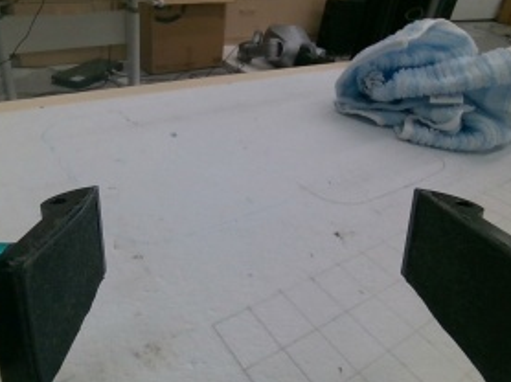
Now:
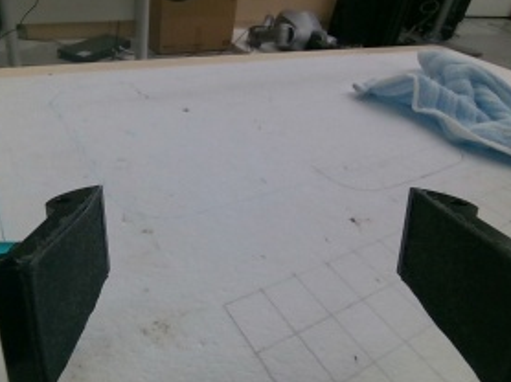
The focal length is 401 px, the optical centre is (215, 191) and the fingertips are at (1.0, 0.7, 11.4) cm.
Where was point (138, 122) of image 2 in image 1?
[128, 149]
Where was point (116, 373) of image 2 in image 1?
out of view
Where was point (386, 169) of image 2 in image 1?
[370, 182]
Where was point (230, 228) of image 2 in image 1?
[218, 249]
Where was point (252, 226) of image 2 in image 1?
[239, 246]
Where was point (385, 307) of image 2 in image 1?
[368, 318]
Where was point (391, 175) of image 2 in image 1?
[375, 188]
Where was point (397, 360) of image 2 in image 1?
[381, 370]
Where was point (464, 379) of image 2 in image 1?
out of view
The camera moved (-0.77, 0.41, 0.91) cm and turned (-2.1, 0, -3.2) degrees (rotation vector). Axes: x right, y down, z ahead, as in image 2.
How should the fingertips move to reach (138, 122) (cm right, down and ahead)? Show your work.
In image 1: (128, 149)
Lens distortion: small
Corrected for the turn = (128, 149) rotated by (2.1, 0, 3.2) degrees = (130, 129)
Disparity in x = 130 − 138 = -8 px, too small to triangulate
Depth by eye ≈ 28.6 cm
Right of the camera = (x − centre x) × depth / focal length = (138 − 215) × 28.6 / 401 = -5.5 cm
Down from the camera = (y − centre y) × depth / focal length = (122 − 191) × 28.6 / 401 = -4.9 cm
From the fingertips = (right, down, depth) − fingertips = (-5.5, -4.9, 28.6) − (1.0, 0.7, 11.4) = (-6.5, -5.6, 17.2) cm
Is that point where the fingertips would close? no
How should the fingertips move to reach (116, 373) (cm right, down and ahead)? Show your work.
In image 1: out of view, so can't triangulate
Depth by eye ≈ 13.6 cm
Right of the camera = (x − centre x) × depth / focal length = (116 − 215) × 13.6 / 401 = -3.4 cm
Down from the camera = (y − centre y) × depth / focal length = (373 − 191) × 13.6 / 401 = 6.2 cm
From the fingertips = (right, down, depth) − fingertips = (-3.4, 6.2, 13.6) − (1.0, 0.7, 11.4) = (-4.4, 5.5, 2.2) cm
Is that point where the fingertips would close? no
